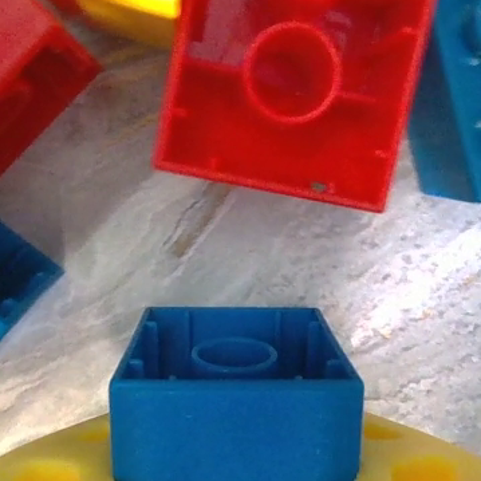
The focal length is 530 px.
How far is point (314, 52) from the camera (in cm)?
7.1
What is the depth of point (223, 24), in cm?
8.4
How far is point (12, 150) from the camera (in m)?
0.086
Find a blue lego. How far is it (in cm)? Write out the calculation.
Position in the image: (236, 402)
Edge pixels: (111, 437), (359, 437)
Size in the image = 359 - 111 = 248 px
True size ≈ 2.9 cm
Depth = focal length · true size / size in the image = 530 · 2.9 / 248 = 6.2 cm
